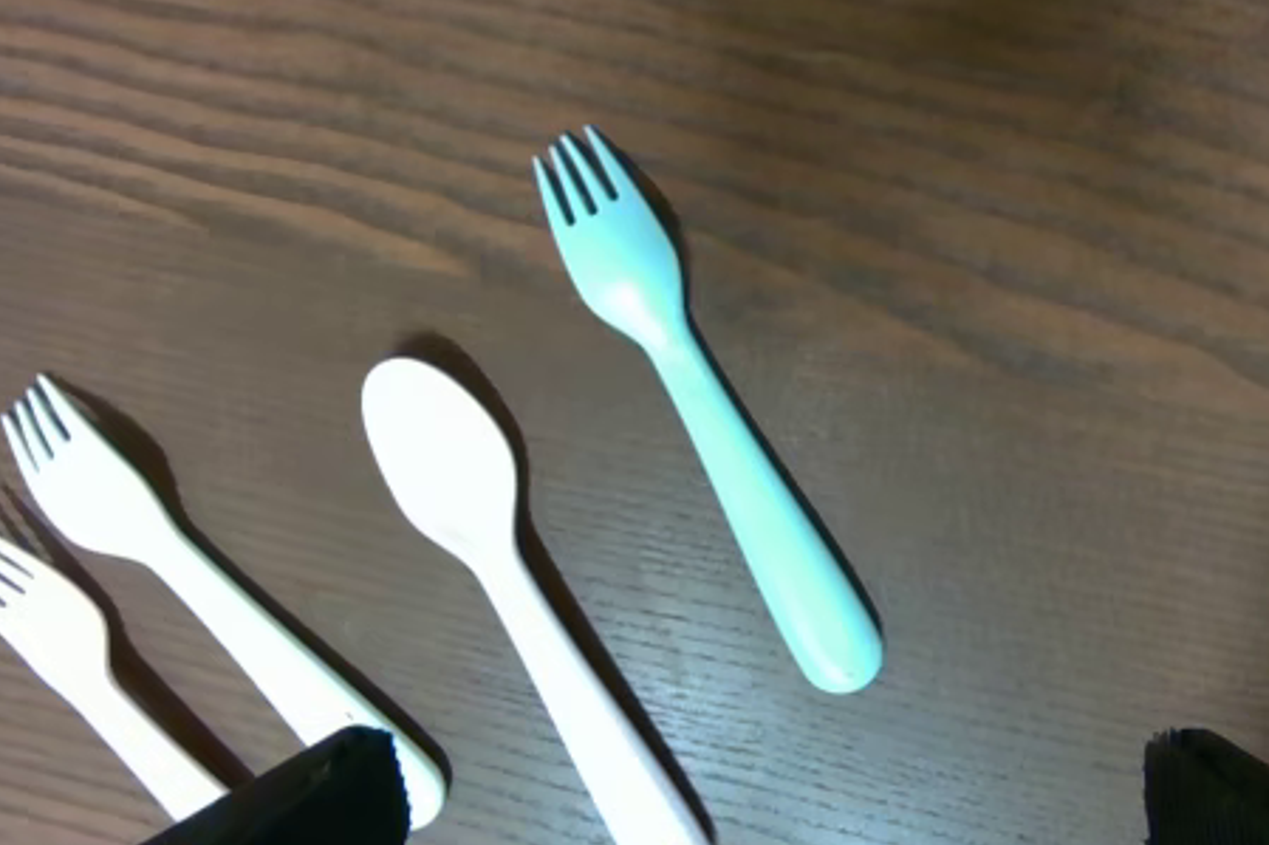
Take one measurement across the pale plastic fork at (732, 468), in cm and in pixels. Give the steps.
Actual span ~ 15.9 cm
Edge pixels: (558, 141), (851, 690)
Span in pixels = sqrt((851 - 558)**2 + (690 - 141)**2) = 622 px
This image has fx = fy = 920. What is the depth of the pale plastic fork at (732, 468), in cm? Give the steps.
Distance = focal length * actual span / span in pixels = 920 * 15.9 / 622 = 23.5 cm
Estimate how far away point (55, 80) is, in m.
0.24
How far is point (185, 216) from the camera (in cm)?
24.1
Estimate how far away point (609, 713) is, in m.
0.24
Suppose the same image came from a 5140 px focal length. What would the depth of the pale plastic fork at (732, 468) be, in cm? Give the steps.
Distance = focal length * actual span / span in pixels = 5140 * 15.9 / 622 = 131.4 cm
